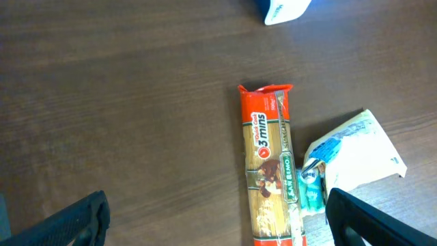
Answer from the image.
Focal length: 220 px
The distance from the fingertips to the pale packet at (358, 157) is 35.7 cm.
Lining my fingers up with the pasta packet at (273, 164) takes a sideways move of 8.8 cm right.
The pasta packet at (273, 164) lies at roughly 35.5 cm from the camera.
